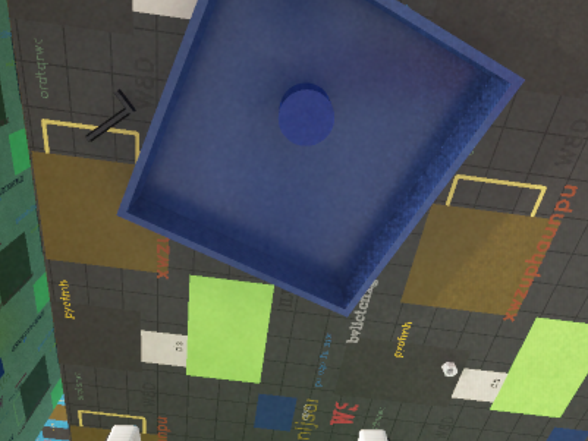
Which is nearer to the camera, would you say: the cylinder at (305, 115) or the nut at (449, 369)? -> cylinder
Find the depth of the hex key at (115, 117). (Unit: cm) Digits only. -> 32.1
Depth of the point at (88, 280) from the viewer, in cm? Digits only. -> 39.4
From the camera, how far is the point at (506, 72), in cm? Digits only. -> 28.0
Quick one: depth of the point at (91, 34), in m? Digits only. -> 0.300
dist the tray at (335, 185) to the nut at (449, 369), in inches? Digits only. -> 9.5
